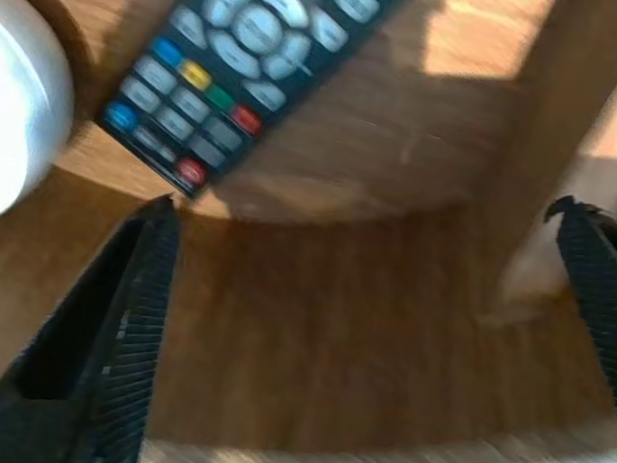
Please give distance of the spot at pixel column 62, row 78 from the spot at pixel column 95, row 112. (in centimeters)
3 cm
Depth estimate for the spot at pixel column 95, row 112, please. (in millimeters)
212 mm
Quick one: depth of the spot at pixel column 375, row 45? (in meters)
0.18 m
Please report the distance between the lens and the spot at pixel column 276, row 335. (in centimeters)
19 cm
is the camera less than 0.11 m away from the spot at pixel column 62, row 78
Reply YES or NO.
NO
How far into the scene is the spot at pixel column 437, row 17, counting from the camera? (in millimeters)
169 mm
